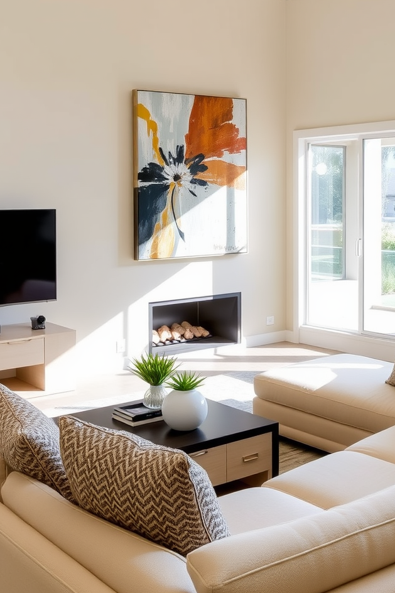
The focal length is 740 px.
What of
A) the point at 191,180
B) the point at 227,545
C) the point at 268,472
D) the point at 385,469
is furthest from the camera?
the point at 191,180

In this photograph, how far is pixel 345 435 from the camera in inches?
153

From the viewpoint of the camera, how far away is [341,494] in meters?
2.65

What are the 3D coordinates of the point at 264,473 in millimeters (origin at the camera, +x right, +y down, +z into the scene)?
(327, 849, 3626)

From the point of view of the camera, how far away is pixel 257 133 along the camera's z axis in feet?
23.0

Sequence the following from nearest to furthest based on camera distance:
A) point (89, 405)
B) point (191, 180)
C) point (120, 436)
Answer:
point (120, 436) → point (89, 405) → point (191, 180)

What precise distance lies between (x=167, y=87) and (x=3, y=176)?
1708 mm

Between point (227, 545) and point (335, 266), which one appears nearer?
point (227, 545)

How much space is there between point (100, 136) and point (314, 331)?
283 centimetres

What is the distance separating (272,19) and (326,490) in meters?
5.49

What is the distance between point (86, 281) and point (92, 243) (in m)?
0.32

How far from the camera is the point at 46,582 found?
168 centimetres

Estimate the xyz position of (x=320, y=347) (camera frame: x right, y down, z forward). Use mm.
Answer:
(1197, 494, 7162)

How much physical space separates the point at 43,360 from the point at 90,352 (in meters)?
0.73

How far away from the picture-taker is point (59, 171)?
19.0 feet

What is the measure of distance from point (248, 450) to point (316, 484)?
31.8 inches

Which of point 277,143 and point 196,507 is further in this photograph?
point 277,143

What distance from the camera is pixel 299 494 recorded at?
271 cm

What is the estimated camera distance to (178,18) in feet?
20.7

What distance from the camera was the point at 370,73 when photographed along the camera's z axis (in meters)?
6.30

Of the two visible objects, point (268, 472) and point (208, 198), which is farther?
point (208, 198)

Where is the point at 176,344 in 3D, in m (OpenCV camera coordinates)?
(-0.19, 0.43, 6.77)

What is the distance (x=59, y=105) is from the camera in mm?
5737
